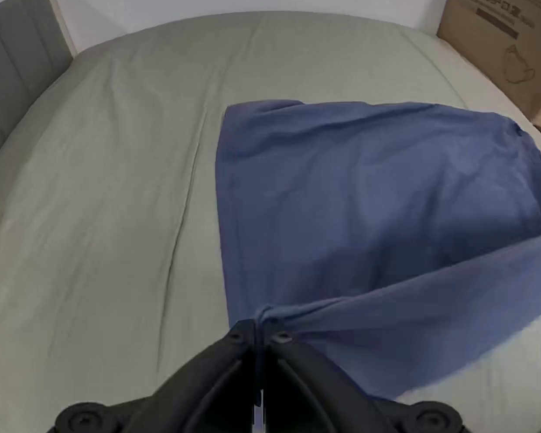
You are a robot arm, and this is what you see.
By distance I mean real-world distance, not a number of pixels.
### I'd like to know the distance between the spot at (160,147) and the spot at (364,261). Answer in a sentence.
The distance separating the spot at (160,147) and the spot at (364,261) is roughly 276mm.

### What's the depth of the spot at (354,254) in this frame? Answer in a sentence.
The distance from the camera to the spot at (354,254) is 220mm.

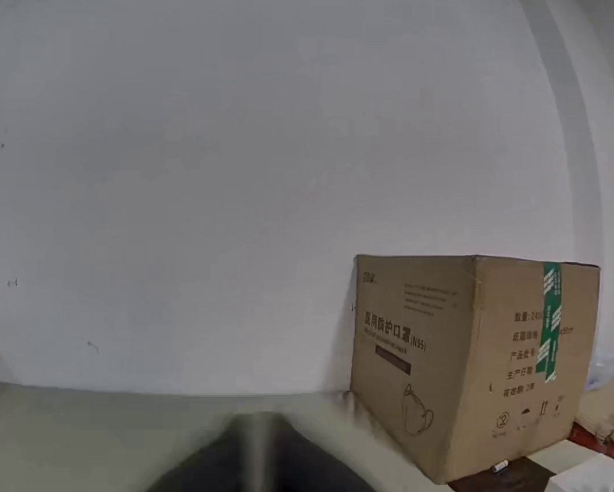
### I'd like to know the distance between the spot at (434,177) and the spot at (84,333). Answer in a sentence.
The distance separating the spot at (434,177) and the spot at (84,333) is roughly 1447mm.

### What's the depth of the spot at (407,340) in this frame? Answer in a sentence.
The distance from the camera to the spot at (407,340) is 794mm.

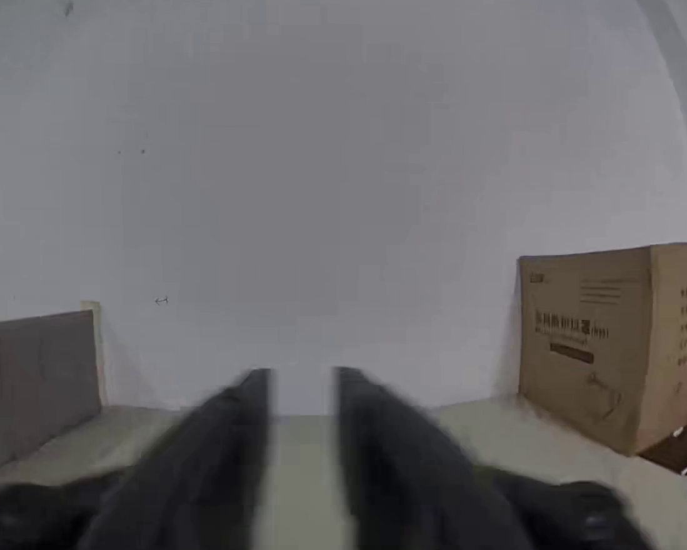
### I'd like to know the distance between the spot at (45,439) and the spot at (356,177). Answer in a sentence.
The distance separating the spot at (45,439) and the spot at (356,177) is roughly 1260mm.

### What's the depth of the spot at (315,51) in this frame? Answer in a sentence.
The distance from the camera to the spot at (315,51) is 1131mm.

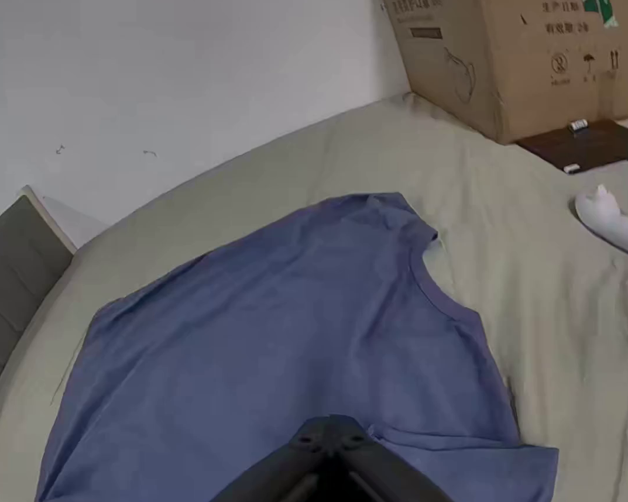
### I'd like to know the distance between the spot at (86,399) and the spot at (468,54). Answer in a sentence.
The distance separating the spot at (86,399) and the spot at (468,54) is roughly 889mm.

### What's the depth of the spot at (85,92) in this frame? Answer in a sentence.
The distance from the camera to the spot at (85,92) is 923mm.

